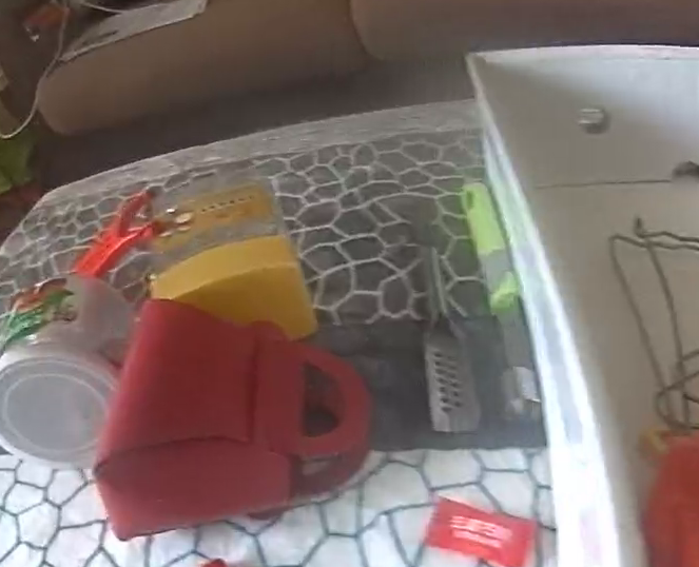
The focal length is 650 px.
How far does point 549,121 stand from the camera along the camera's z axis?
41.7 cm

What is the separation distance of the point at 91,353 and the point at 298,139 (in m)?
0.34

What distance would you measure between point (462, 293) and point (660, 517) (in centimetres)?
22.9

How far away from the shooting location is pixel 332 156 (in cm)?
55.1

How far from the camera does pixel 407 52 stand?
39.27 inches

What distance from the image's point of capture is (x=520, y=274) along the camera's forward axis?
1.139 ft

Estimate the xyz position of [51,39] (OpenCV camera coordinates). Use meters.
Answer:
(-0.545, -0.523, 1.153)

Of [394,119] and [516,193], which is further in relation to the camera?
[394,119]

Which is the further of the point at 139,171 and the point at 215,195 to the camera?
the point at 139,171

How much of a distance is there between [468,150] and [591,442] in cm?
37.9

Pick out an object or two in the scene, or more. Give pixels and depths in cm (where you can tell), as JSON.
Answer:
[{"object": "flat red packet", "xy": [479, 535], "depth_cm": 25.7}, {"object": "small metal grater", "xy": [450, 375], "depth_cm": 33.7}, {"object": "yellow box", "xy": [245, 278], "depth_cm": 34.6}, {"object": "green-handled peeler", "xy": [487, 247], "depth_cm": 39.3}, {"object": "clear plastic jar", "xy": [51, 395]}, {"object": "red pouch", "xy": [208, 427], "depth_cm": 26.3}]

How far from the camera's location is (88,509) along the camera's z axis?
309mm

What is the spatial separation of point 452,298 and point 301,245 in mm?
125

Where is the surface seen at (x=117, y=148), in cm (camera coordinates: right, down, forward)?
(-41.2, -26.6, 114.8)

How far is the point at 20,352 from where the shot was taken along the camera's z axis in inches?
11.56

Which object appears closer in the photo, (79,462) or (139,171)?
(79,462)

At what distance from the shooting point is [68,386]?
0.996 feet

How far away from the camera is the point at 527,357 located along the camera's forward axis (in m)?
0.32
